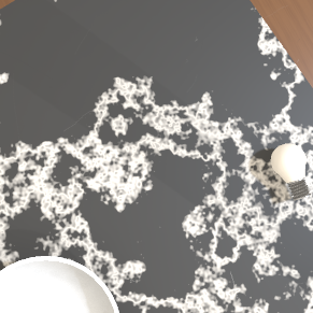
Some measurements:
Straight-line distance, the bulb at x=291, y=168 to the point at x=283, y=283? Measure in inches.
3.5
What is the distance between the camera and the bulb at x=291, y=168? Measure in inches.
14.8
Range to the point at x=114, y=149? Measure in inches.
14.9
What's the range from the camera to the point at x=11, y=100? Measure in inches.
14.5
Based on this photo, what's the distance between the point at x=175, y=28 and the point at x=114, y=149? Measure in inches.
4.2
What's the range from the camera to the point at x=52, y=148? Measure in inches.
14.5
